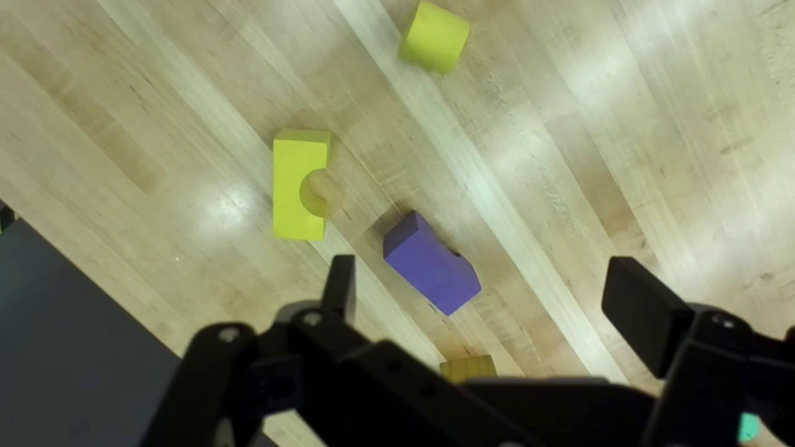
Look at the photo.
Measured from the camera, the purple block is 35 cm away.
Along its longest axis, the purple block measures 8 cm.
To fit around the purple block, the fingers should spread 4 cm.
